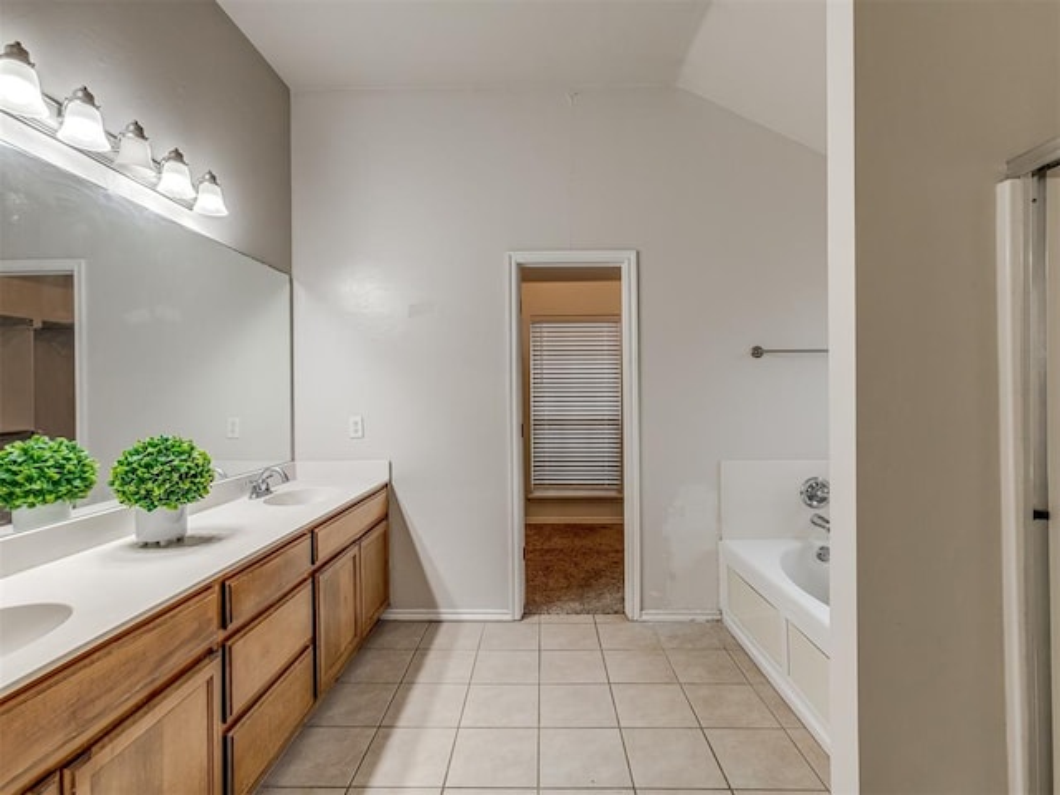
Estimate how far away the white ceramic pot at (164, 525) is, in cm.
162.6
